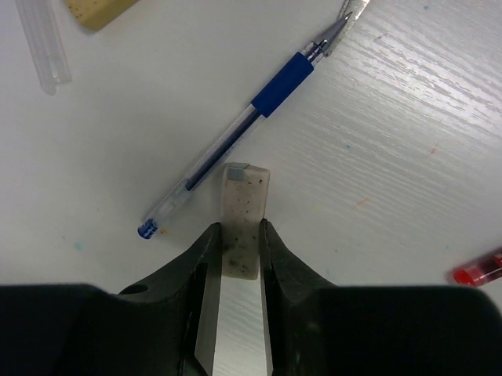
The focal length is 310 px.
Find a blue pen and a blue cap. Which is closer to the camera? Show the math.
Blue pen: pixel (293, 74), depth ≈ 13.1 cm
Blue cap: pixel (149, 227), depth ≈ 15.4 cm
Depths: 13.1 < 15.4
Closer to the camera: blue pen
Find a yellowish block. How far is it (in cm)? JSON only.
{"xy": [92, 15], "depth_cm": 12.8}
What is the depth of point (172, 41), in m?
0.137
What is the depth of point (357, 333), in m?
0.031
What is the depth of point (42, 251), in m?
0.166
